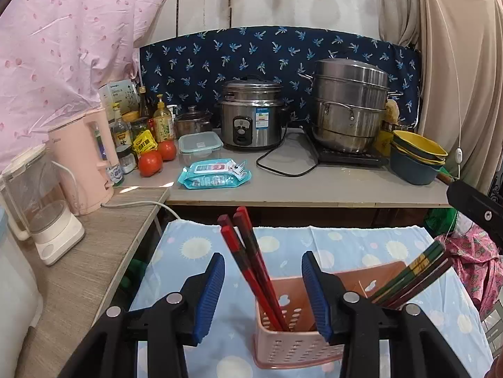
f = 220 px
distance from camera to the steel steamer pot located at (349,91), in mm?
About 577 mm.
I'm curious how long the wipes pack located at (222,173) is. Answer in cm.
About 20.2 cm.
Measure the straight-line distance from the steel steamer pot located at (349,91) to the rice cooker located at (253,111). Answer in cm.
About 33.4 cm.
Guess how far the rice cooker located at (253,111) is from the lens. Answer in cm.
About 69.9 cm.
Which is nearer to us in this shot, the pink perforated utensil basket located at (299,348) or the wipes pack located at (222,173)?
The pink perforated utensil basket.
